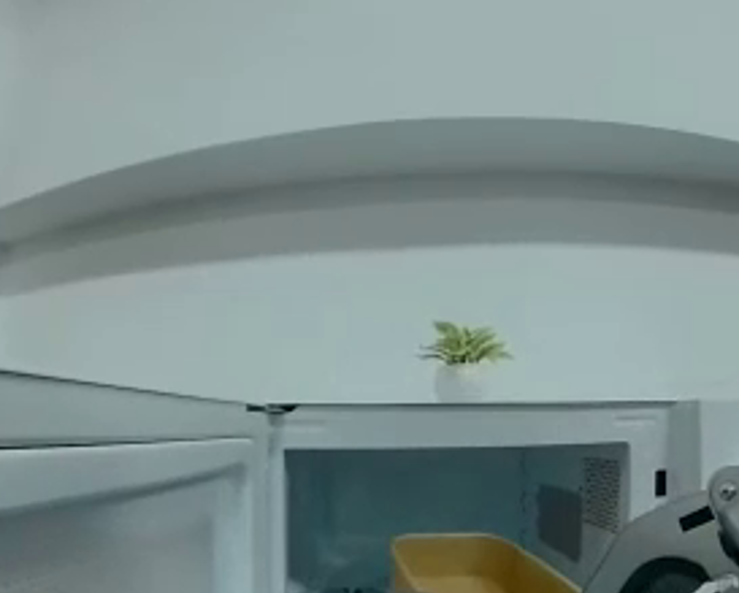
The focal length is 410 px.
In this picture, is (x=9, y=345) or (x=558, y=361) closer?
(x=558, y=361)

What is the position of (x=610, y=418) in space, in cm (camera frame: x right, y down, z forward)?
(19.4, 9.0, 29.2)

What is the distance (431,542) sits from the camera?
26.9 centimetres

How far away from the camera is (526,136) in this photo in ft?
2.300

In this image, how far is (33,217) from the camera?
83.1 cm

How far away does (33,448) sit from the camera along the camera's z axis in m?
0.091

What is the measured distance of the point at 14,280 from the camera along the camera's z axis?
88.5cm

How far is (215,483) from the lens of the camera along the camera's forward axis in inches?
7.80

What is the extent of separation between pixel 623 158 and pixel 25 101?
140.3 centimetres

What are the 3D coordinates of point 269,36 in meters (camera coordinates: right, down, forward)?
(-0.194, -0.537, 0.783)

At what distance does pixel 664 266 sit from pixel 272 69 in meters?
0.841

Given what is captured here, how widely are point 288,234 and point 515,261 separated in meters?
0.441

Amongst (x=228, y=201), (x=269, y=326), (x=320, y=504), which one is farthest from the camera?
(x=228, y=201)

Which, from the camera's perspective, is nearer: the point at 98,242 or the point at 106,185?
the point at 106,185

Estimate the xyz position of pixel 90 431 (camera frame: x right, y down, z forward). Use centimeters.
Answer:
(-9.3, 4.2, 11.3)

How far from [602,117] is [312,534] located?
31.84 inches

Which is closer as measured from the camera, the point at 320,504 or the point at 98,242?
the point at 320,504

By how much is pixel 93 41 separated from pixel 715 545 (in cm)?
138.3

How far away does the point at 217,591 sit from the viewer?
0.608 ft

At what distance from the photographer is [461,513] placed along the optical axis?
19.80 inches

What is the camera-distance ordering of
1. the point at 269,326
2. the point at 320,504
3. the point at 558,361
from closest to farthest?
the point at 320,504, the point at 558,361, the point at 269,326

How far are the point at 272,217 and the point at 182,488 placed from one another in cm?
72.0

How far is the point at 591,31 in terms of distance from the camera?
716 millimetres
